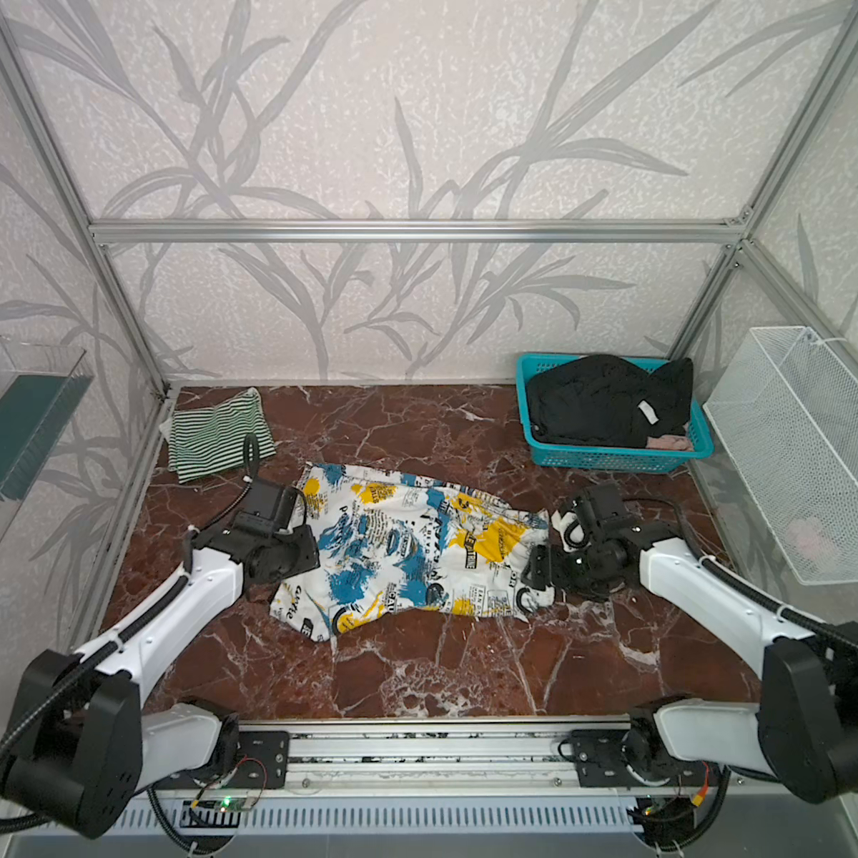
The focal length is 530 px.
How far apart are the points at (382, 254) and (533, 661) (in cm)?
77.9
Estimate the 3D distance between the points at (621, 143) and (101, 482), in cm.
113.5
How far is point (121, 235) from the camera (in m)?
0.958
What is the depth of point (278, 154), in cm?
88.5
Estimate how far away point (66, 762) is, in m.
0.419
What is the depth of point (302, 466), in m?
1.093
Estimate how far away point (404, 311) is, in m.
1.132
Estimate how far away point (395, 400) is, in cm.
121.5
